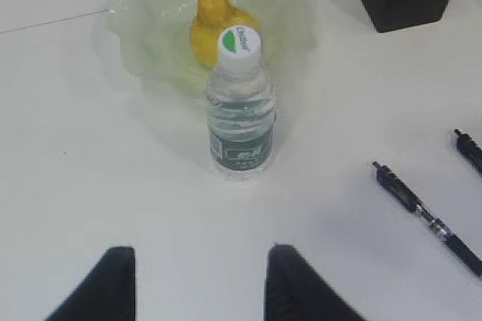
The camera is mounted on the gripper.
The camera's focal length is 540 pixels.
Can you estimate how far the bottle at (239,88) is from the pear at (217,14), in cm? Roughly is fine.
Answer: 16 cm.
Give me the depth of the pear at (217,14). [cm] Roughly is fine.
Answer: 54 cm.
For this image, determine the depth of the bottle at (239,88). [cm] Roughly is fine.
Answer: 41 cm.
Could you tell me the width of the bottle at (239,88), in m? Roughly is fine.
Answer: 0.05 m.
